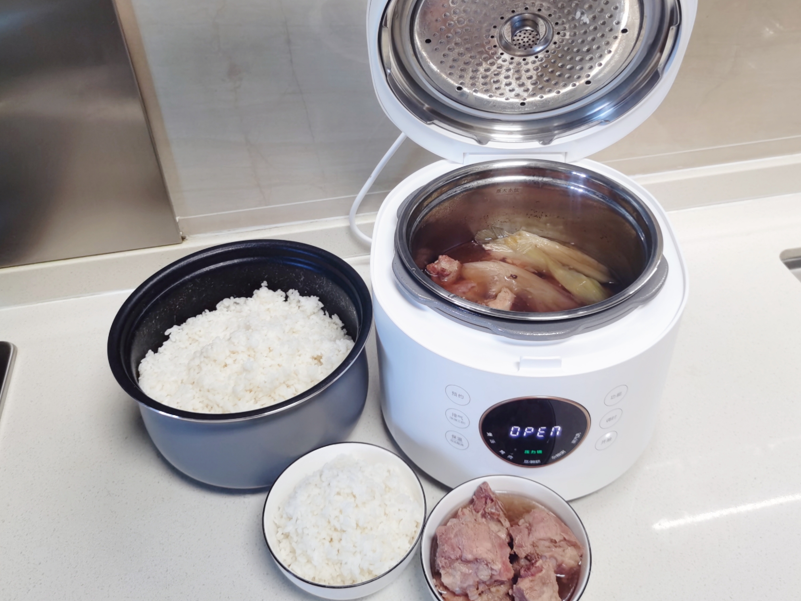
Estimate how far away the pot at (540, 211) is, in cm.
68.8
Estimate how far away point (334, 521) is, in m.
0.590
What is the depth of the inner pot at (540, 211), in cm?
68.8
